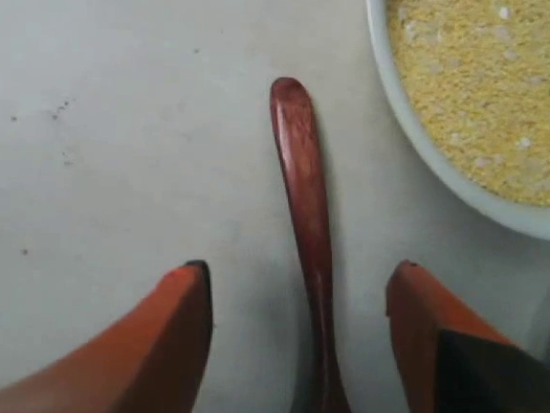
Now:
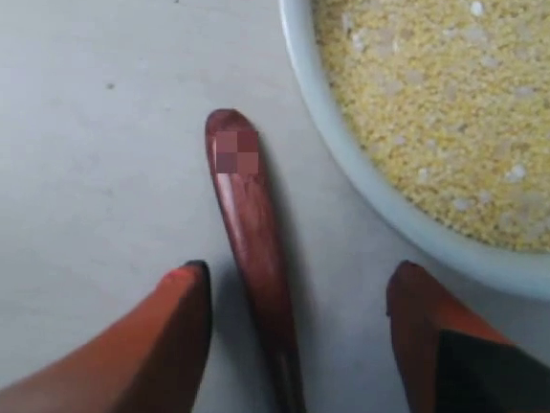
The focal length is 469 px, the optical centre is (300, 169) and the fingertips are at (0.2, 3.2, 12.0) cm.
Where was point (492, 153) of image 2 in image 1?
[506, 126]
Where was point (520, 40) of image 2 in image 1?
[535, 40]
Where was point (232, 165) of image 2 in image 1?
[292, 124]
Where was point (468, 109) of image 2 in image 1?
[491, 91]
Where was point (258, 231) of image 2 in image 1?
[310, 179]
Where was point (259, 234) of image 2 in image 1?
[310, 181]
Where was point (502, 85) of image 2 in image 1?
[518, 74]
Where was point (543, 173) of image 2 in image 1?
[543, 145]
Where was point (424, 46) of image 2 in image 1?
[461, 38]
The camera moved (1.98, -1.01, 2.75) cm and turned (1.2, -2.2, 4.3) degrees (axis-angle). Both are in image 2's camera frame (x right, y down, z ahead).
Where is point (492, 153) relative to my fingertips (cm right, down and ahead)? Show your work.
Match in image 1: (506, 126)
Lens distortion: small
Corrected for the turn = (506, 126) rotated by (-1.2, 2.2, -4.3) degrees = (524, 119)
Shift in y = 119 - 153 = -34 px
Pixels from centre = 119 - 169 = -50 px
Depth = (focal length × move down - pixels from centre × move ahead) / shift = (469 × (-1.01) - (-50) × 2.75) / (-34) = (-473.69 - (-137.5)) / (-34) = -336.19 / (-34) = 9.9 cm
Right of the camera = (x - centre x) × depth / focal length = (492 - 300) × 9.9 / 469 = 4.1 cm
Down from the camera = (y - centre y) × depth / focal length = (153 - 169) × 9.9 / 469 = -0.3 cm
Offset = (right, down, depth) - fingertips = (4.1, -0.3, 9.9) - (0.2, 3.2, 12.0) = (3.9, -3.5, -2.1) cm
Would the fingertips close on that exact spot? no
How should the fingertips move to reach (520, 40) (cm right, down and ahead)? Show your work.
Match in image 1: (535, 40)
Lens distortion: small
Corrected for the turn = (535, 40) rotated by (-1.2, 2.2, -4.3) degrees = (546, 30)
Shift in x = 546 - 520 = 26 px
Pixels from centre = 546 - 300 = 246 px
Depth = (focal length × move right - pixels from centre × move ahead) / shift = (469 × 1.98 - 246 × 2.75) / 26 = (928.62 - 676.5) / 26 = 252.12 / 26 = 9.7 cm
Right of the camera = (x - centre x) × depth / focal length = (520 - 300) × 9.7 / 469 = 4.6 cm
Down from the camera = (y - centre y) × depth / focal length = (40 - 169) × 9.7 / 469 = -2.7 cm
Offset = (right, down, depth) - fingertips = (4.6, -2.7, 9.7) - (0.2, 3.2, 12.0) = (4.4, -5.9, -2.3) cm
Would the fingertips close on that exact spot? no
